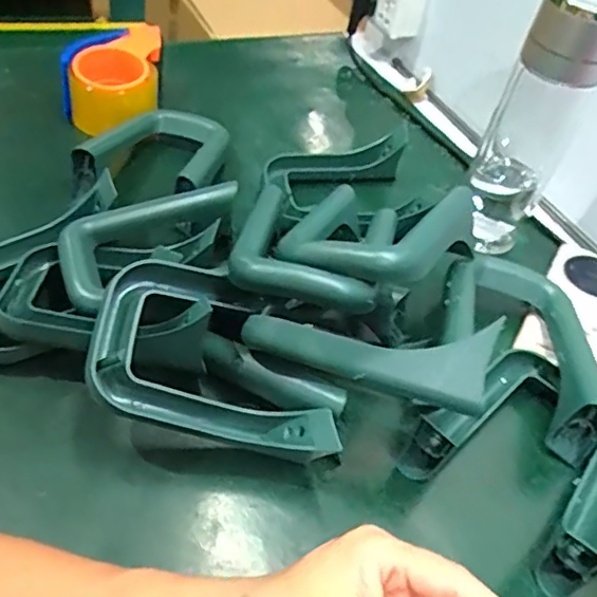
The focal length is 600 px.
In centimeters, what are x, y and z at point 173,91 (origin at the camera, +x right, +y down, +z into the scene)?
(-16.9, -28.0, 79.2)

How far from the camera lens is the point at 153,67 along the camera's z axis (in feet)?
2.127

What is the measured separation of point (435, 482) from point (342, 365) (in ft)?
0.485

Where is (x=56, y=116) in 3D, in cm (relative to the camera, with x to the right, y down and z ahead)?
(-29.9, -22.5, 71.5)

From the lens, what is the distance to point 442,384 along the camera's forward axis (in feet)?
1.210

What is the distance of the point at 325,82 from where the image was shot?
81.9cm

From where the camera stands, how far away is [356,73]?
0.835 metres

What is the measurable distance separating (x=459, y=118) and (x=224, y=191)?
0.430m

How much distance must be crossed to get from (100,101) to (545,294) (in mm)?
486

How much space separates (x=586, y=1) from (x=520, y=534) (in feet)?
1.266

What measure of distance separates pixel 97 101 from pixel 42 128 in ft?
0.395

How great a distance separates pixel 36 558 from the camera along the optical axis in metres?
0.293

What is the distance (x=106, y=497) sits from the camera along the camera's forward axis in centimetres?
38.9

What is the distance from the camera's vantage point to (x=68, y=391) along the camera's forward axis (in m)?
0.423

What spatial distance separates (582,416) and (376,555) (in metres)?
0.228

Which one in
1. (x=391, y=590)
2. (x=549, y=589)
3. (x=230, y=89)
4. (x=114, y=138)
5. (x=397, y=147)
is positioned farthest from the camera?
(x=230, y=89)

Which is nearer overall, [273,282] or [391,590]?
[391,590]

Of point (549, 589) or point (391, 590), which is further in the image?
point (549, 589)

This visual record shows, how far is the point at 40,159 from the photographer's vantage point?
70.8cm

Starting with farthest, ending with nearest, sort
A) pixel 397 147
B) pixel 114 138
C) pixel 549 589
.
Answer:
pixel 397 147 > pixel 114 138 > pixel 549 589

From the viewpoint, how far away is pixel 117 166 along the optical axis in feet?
1.975

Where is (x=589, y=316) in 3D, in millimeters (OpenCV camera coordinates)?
(251, 15, 544)

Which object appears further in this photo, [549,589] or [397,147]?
[397,147]
